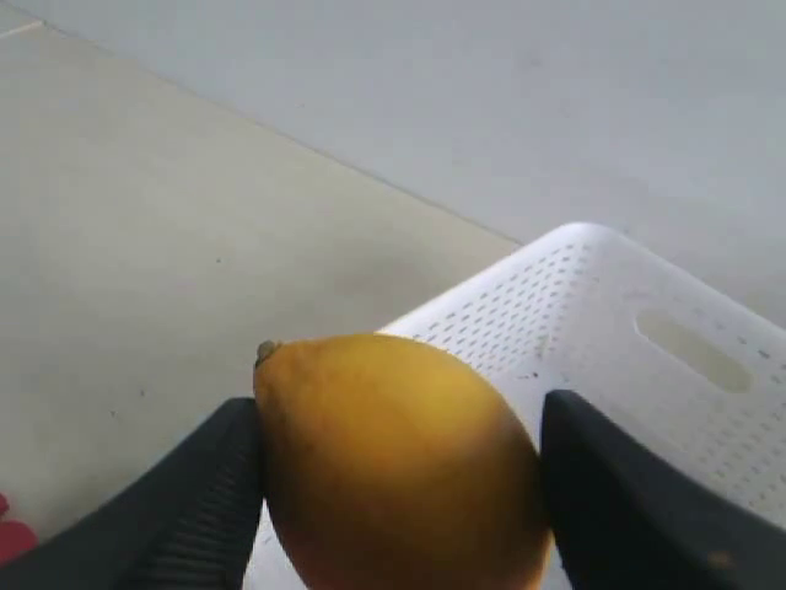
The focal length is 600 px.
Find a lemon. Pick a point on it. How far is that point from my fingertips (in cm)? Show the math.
Where the fingertips would meet: pixel (398, 441), depth ≈ 12.0 cm
Lemon: pixel (393, 430), depth ≈ 9.9 cm
Forward = object depth - fingertip depth = 9.9 - 12.0 = -2.1 cm
Right of the fingertips ≈ -0.1 cm
Down from the fingertips ≈ -0.8 cm
Straight-line distance = sqrt(forward^2 + right^2 + down^2) = sqrt((-2.1)^2 + (-0.1)^2 + (-0.8)^2) = 2.2 cm
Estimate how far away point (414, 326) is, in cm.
23.6
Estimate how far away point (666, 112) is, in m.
0.314
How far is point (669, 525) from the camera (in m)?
0.072
